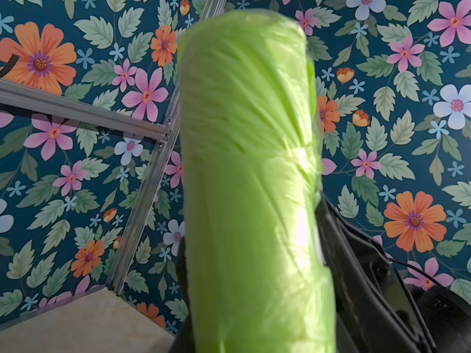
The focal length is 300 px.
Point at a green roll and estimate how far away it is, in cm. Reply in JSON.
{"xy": [259, 275], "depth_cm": 6.9}
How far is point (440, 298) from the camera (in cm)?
20.9
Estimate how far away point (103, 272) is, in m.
0.795
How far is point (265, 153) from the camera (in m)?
0.075
